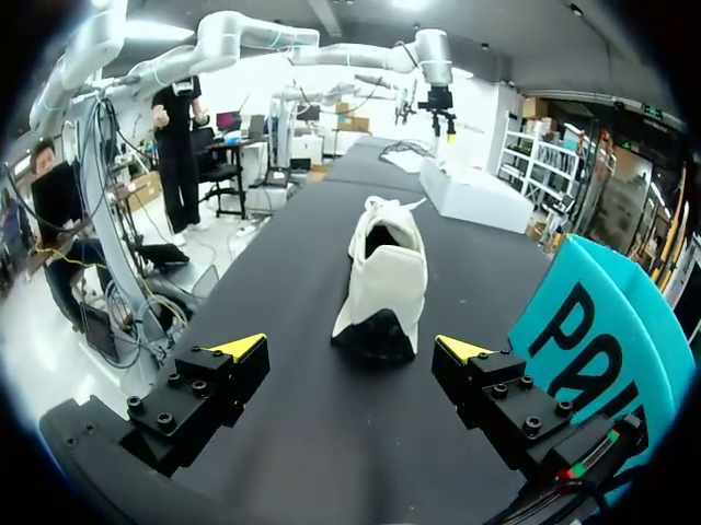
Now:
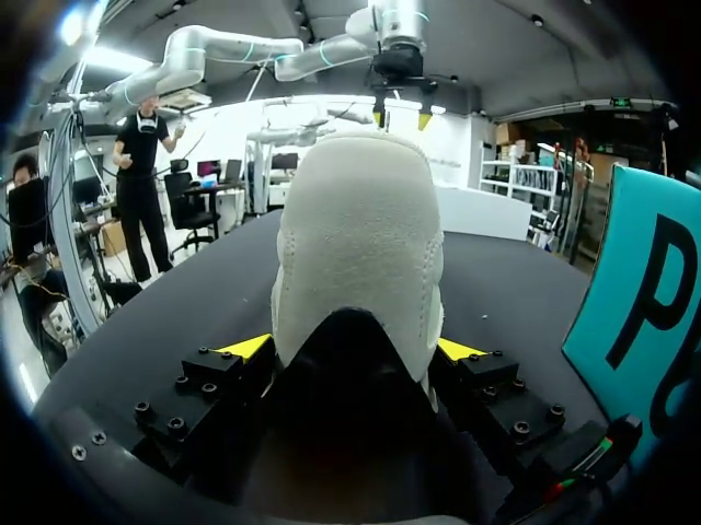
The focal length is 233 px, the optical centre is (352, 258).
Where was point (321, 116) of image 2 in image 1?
[348, 80]
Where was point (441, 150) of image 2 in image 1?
[466, 114]
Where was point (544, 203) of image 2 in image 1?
[563, 185]
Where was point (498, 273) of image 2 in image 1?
[487, 268]
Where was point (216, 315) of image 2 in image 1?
[299, 292]
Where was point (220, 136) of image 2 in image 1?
[242, 88]
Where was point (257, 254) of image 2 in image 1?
[311, 237]
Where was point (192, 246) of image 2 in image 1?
[214, 198]
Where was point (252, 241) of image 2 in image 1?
[302, 222]
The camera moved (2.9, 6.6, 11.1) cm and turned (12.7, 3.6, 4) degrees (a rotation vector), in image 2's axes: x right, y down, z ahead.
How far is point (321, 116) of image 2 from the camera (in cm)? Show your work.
Match in image 1: (348, 80)
Lens distortion: too large to triangulate
Depth by eye ≈ 136.6 cm
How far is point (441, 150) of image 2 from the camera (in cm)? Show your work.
Match in image 1: (466, 114)
Lens distortion: too large to triangulate
Depth by eye ≈ 422.2 cm
